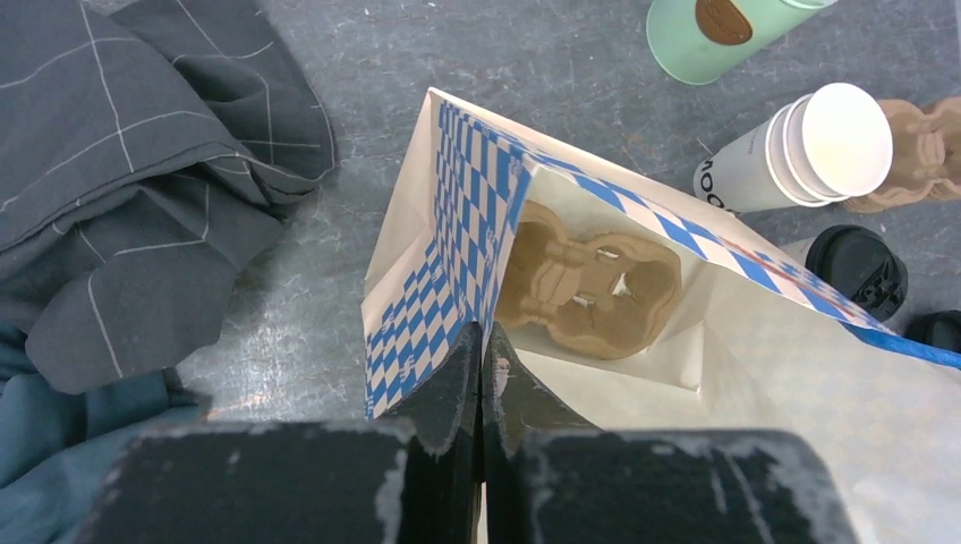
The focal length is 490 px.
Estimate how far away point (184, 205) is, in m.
0.285
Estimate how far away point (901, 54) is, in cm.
59.3
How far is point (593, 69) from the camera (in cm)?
48.1
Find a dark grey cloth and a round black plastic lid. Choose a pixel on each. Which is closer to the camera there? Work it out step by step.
Dark grey cloth: at (168, 136), depth ≈ 27.8 cm
Round black plastic lid: at (852, 261), depth ≈ 39.5 cm
Compare the depths: 27.8 < 39.5
Answer: dark grey cloth
